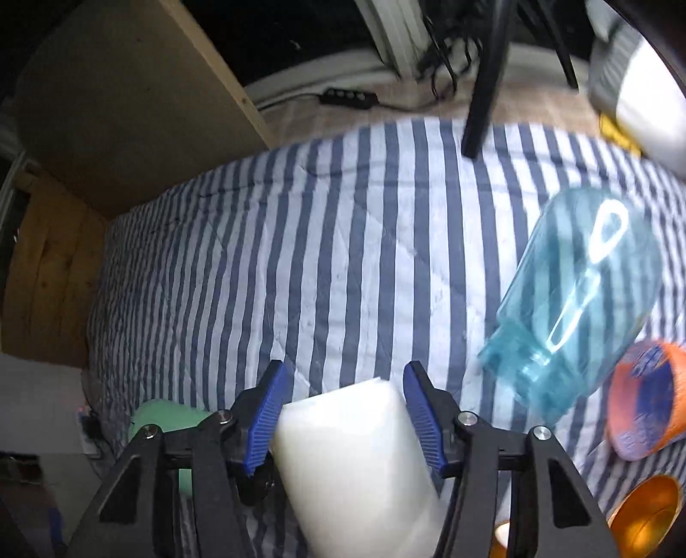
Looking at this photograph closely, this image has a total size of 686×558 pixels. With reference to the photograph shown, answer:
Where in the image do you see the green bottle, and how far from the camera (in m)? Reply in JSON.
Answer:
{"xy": [167, 425], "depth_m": 0.143}

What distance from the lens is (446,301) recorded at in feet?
0.49

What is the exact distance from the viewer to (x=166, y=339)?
241mm

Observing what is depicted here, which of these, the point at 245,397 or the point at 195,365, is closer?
the point at 245,397

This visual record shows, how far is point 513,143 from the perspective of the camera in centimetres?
14.8

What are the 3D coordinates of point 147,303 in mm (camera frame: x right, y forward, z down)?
(-252, 272, 8)

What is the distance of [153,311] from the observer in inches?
10.35

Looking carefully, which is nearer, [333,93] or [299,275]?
[299,275]

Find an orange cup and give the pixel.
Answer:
(643, 515)

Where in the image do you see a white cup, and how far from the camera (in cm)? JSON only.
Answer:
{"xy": [356, 464], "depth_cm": 9.0}

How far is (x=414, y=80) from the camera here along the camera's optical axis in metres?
0.20

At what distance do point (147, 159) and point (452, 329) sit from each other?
40.3cm

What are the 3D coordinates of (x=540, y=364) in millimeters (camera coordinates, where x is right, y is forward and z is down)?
(80, 84, 27)

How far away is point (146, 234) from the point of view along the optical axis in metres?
0.31

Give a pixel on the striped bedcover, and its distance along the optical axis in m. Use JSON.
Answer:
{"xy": [343, 258], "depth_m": 0.179}

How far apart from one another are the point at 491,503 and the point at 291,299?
0.560 feet

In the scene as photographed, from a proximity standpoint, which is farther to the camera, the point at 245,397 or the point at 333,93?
the point at 333,93

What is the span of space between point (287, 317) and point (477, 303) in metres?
0.13

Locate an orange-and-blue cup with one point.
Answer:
[648, 408]

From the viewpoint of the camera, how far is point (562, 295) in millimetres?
77

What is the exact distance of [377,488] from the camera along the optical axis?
86 mm

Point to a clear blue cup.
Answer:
[575, 301]

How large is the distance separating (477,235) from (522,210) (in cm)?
4.0
